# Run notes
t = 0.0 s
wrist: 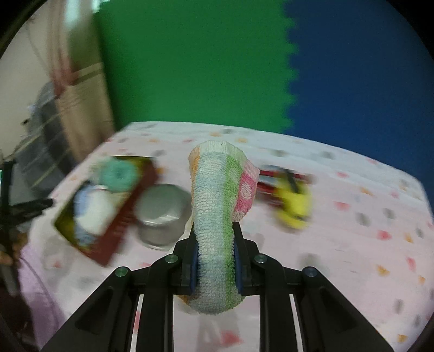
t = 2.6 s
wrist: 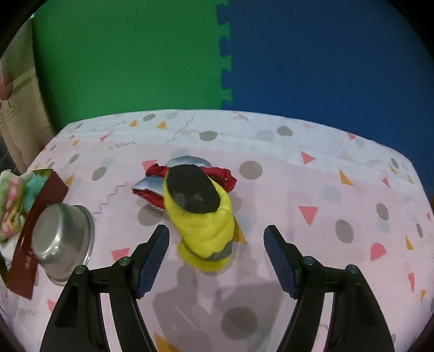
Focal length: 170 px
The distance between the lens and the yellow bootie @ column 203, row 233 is 0.114 m.
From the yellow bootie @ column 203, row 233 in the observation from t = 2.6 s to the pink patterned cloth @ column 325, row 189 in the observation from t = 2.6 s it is 0.176 m.
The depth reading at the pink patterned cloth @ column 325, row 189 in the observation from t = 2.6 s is 0.189 m.
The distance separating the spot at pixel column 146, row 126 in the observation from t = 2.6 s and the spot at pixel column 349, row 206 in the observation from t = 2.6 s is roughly 0.389 m.
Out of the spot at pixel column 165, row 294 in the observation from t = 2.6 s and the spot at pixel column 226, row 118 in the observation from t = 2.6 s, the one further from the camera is the spot at pixel column 226, row 118 in the observation from t = 2.6 s.
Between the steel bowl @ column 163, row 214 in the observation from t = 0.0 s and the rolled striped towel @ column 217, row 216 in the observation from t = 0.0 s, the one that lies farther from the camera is the steel bowl.
